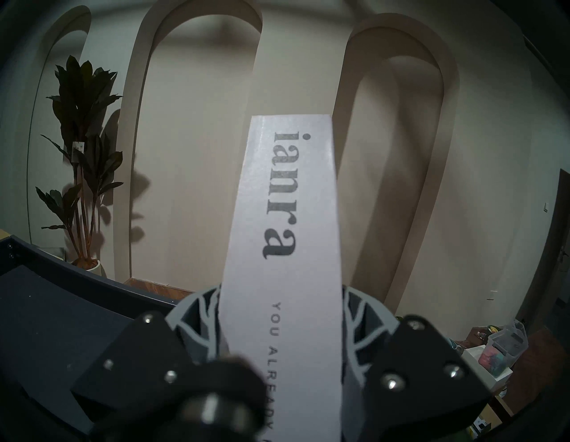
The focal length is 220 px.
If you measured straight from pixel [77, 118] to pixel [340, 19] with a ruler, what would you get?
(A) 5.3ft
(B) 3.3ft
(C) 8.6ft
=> (A)
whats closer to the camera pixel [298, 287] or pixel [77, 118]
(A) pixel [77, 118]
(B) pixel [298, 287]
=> (B)
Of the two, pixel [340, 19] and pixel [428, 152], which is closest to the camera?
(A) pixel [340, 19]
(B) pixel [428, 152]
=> (A)
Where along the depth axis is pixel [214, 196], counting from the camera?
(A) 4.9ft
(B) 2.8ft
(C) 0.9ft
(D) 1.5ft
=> (A)
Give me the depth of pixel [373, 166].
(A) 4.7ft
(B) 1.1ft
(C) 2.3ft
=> (A)
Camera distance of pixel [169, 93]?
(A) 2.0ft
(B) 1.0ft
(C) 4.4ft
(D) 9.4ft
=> (C)
